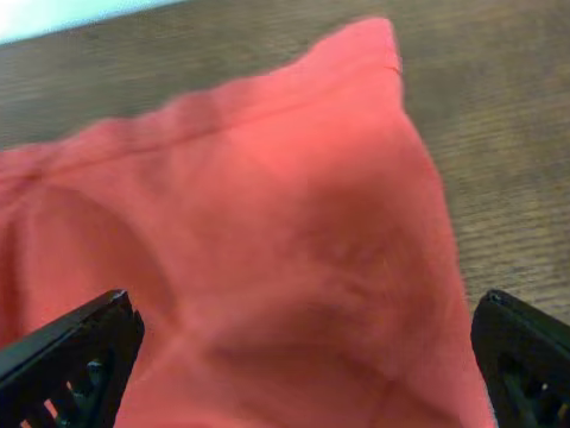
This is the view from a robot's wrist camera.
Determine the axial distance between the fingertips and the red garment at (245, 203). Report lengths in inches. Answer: About 2.2 inches.
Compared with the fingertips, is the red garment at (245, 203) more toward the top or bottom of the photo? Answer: Top.
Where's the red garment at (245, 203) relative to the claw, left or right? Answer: Left.
